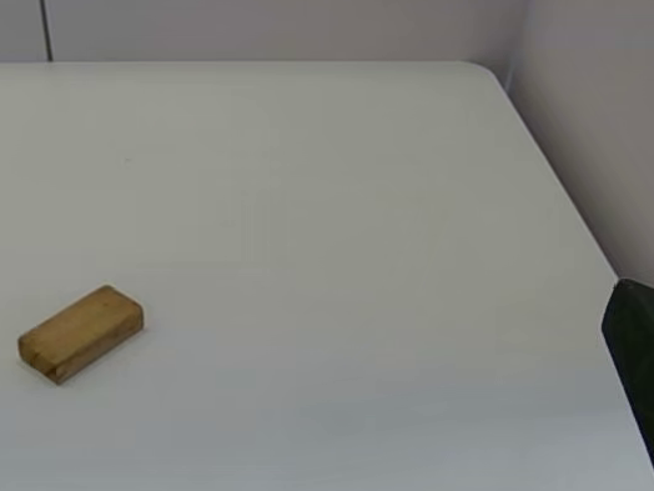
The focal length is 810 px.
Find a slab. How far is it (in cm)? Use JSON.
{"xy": [80, 334], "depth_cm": 39.3}
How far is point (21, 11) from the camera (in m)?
0.65
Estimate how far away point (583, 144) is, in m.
0.56
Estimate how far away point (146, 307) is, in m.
0.43
